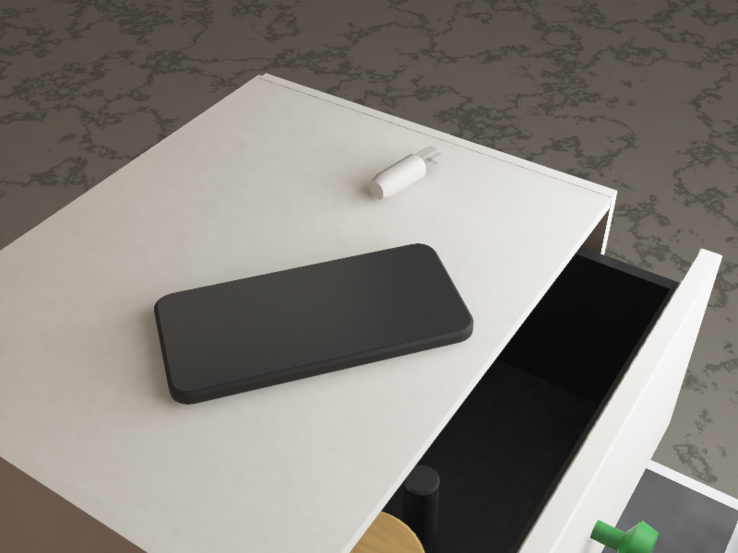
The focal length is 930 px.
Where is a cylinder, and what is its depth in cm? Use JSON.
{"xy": [422, 501], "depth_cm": 50.5}
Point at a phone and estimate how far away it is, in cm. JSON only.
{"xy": [307, 322], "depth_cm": 44.2}
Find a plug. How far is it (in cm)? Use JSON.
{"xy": [404, 172], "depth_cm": 52.6}
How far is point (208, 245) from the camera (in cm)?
49.9
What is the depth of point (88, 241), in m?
0.50
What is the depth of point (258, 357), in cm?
42.5
